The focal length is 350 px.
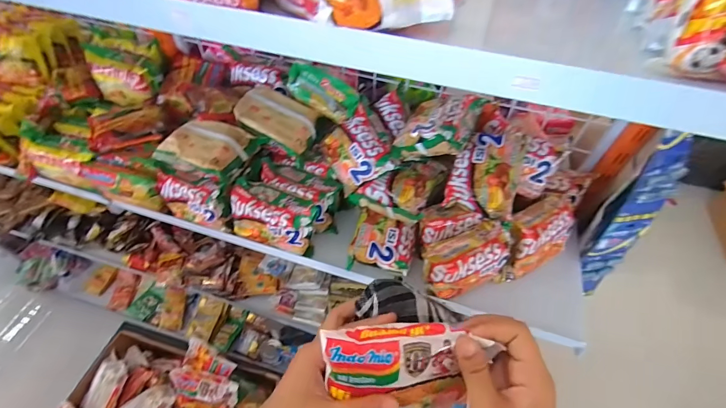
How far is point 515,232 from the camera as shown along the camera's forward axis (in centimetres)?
54.0

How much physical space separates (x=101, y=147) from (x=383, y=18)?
0.571 metres

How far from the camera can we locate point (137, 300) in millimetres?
1330

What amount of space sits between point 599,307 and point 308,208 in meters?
2.395

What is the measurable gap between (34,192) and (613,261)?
1582mm

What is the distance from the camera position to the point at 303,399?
0.884ft

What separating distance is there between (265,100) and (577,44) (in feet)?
1.552

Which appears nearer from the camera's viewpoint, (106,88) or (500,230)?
(500,230)

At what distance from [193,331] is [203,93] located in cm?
94.0

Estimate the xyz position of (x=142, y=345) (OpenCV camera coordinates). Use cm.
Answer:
(-52.0, 33.4, 81.8)

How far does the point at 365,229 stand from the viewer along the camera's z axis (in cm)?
57.4

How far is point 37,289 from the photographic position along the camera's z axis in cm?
138.7

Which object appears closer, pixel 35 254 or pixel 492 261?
pixel 492 261

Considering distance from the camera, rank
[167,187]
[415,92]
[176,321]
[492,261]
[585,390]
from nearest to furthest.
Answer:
[492,261] → [167,187] → [415,92] → [176,321] → [585,390]

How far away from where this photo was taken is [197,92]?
64.7cm

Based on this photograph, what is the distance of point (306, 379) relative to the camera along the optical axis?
280 mm

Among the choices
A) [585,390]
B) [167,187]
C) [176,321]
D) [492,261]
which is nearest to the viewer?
[492,261]

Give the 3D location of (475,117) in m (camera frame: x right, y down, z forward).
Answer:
(0.189, -0.146, 0.584)

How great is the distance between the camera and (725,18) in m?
0.231

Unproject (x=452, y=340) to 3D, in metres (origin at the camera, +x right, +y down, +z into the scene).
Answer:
(0.070, 0.108, 0.273)

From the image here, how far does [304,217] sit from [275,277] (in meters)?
0.449

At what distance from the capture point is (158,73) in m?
0.669

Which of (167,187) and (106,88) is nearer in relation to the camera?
(167,187)
